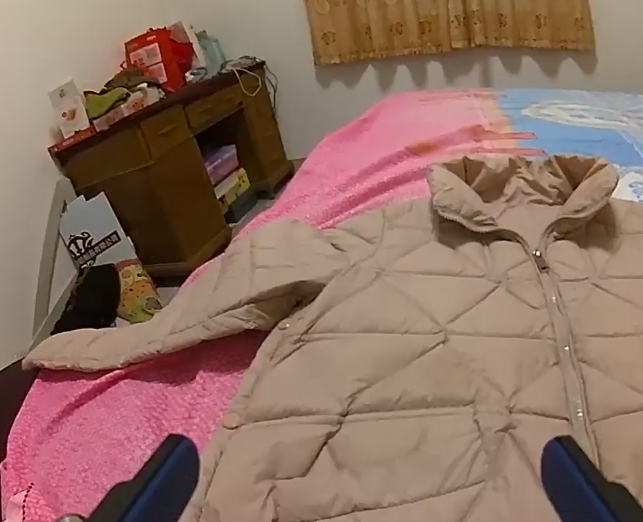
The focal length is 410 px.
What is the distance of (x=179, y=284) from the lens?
1685mm

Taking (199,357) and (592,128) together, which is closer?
(199,357)

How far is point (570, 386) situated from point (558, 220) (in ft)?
0.716

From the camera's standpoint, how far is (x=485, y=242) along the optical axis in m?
0.396

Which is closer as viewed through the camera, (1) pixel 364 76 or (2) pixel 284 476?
(2) pixel 284 476

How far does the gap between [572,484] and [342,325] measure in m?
0.255

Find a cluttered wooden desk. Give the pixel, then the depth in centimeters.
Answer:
[170, 160], 150.4 centimeters

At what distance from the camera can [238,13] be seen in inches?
79.23

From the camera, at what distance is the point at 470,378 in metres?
0.251

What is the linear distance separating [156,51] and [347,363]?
203.8 cm

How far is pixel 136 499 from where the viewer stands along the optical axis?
7.1 cm

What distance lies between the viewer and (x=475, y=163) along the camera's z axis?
46.9cm

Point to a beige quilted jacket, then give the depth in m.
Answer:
(446, 376), 0.258 m

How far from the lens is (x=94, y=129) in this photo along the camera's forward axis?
4.436 feet

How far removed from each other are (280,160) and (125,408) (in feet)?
7.052

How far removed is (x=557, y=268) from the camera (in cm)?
34.3

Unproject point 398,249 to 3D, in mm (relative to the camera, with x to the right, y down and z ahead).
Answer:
(76, -12, 406)

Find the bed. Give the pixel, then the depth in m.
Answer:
(125, 447), 0.276 m

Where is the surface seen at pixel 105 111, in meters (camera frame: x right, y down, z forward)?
(-0.870, -0.624, 1.408)

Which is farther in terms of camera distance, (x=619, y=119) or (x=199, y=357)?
(x=619, y=119)
